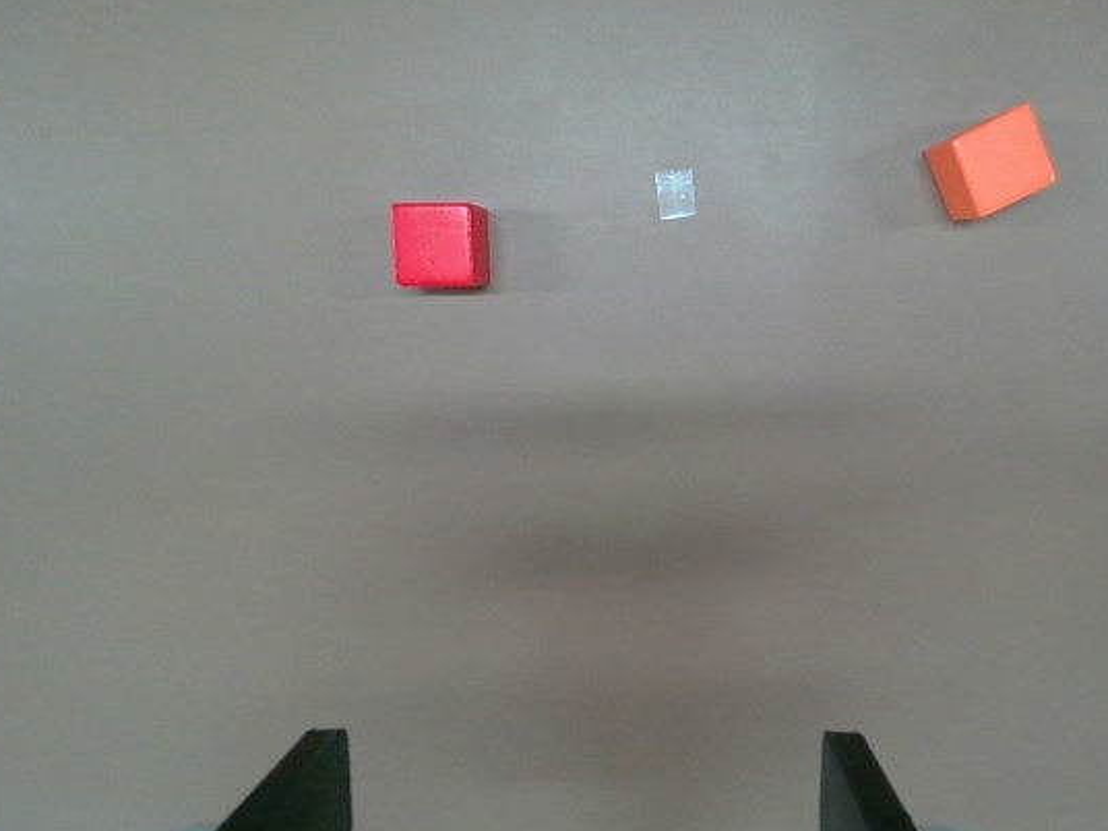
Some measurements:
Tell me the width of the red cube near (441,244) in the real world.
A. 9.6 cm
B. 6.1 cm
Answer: B
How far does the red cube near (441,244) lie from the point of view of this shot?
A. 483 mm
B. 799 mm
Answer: A
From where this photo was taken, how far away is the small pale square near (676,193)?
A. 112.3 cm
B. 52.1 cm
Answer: B
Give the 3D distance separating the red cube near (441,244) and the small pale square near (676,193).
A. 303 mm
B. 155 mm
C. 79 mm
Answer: B
